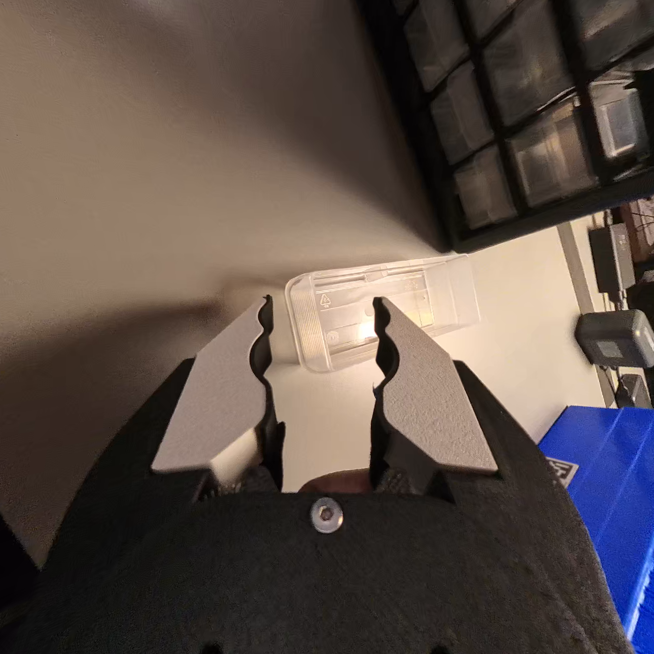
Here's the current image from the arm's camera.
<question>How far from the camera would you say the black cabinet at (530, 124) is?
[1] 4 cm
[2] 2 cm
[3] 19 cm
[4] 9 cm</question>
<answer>[3] 19 cm</answer>
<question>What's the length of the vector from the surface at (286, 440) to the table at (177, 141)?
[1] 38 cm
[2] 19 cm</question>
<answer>[2] 19 cm</answer>
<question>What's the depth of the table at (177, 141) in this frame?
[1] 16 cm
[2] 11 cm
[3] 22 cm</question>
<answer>[1] 16 cm</answer>
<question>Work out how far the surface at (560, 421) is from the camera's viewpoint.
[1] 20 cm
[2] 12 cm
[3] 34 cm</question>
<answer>[3] 34 cm</answer>
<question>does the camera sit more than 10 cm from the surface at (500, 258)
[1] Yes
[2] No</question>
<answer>[1] Yes</answer>
